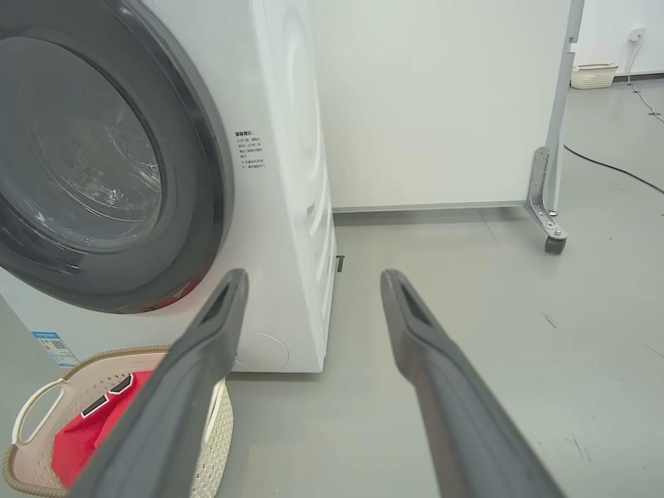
Can you tell how far pixel x=502, y=373 is from the camera (cm)?
approx. 59.2 cm
Estimate the camera's range to pixel x=380, y=123. (in cm)
approx. 91.9 cm
Quick one: depth of pixel x=167, y=263 (cm)?
approx. 43.4 cm
I'm trying to figure out if pixel x=104, y=216 or pixel x=409, y=28 is closer to the camera. Which?
pixel x=104, y=216
depth of pixel x=252, y=240
(in cm)
approx. 45.5 cm
what is distance of pixel x=623, y=238 to the camera
(in cm)
approx. 90.5 cm
Please compute the straight-line distance between pixel x=380, y=123 and pixel x=409, y=28. (in cm)
approx. 21.0 cm
Please give distance of pixel x=104, y=216 from pixel x=502, y=373. (in cm)
approx. 70.0 cm
